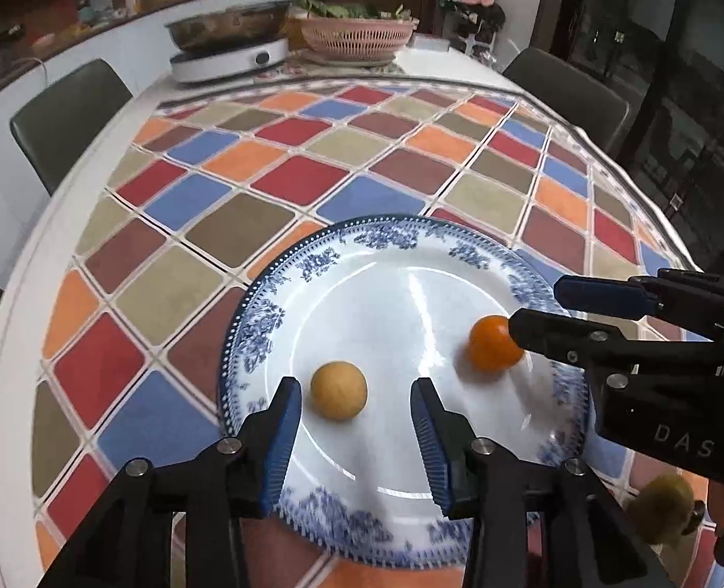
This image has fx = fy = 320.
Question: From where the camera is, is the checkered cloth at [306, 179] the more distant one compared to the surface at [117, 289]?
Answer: Yep

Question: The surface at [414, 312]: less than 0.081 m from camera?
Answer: Nope

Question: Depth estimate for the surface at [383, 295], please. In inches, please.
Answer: ~7.8 in

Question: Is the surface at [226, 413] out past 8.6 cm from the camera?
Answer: Yep

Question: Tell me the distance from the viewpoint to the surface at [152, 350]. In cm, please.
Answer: ~17.0 cm

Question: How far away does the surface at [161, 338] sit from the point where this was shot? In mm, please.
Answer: ~175 mm

